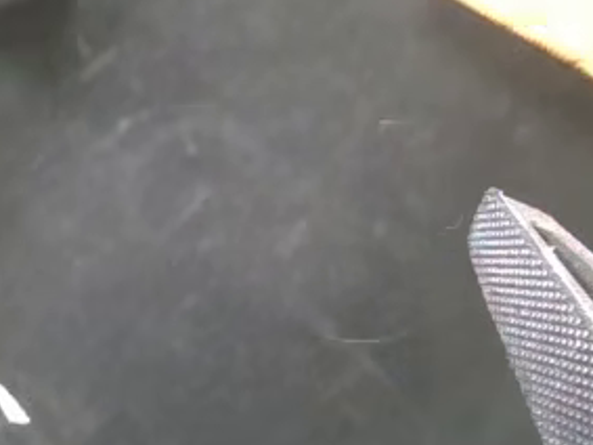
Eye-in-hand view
I want to know how far the surface at [298, 265] is from the surface at [130, 202]. (Unit: cm)

7.9 cm.

please estimate depth for the surface at [74, 355]
(Unit: cm)

26.5 cm.

what depth is the surface at [298, 265] at
(Unit: cm)

27.8 cm.

How far does the surface at [130, 202] lie from the point of view of this shot? (Unit: cm)

29.4 cm.

How far back from the lens is the surface at [260, 244]? (Unit: cm)

28.2 cm.

Quick one: depth of the surface at [24, 150]? (Unit: cm)

31.0 cm.

Between the surface at [74, 355] and the surface at [221, 372], what's the distance? (Unit: cm)

6.1 cm.

I'd like to know the distance between the surface at [260, 244] and the surface at [552, 66]. (Unit: cm)

14.3 cm.

